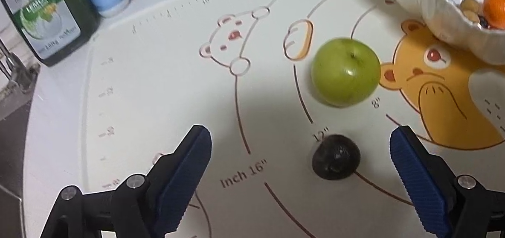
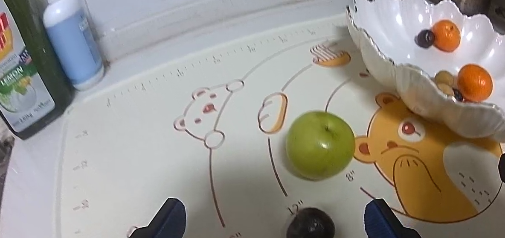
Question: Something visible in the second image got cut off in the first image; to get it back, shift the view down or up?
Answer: up

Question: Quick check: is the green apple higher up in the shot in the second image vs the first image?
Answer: no

